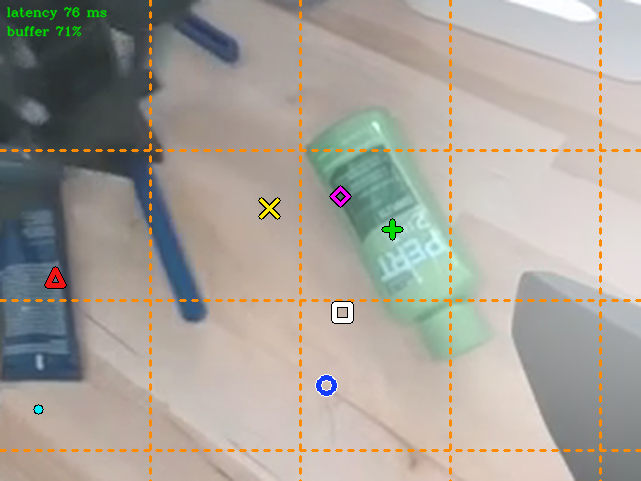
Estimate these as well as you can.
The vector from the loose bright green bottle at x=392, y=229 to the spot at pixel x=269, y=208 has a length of 6.5 centimeters.
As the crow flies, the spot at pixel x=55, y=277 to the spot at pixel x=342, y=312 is 13.0 centimeters.
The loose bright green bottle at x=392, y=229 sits 29.4 centimeters from the camera.
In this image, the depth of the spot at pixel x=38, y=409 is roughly 34.5 centimeters.
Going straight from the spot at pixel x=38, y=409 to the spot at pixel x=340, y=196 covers 17.2 centimeters.
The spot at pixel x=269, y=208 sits 33.6 centimeters from the camera.
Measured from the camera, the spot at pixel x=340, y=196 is 30.2 centimeters away.
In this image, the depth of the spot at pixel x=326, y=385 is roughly 31.8 centimeters.
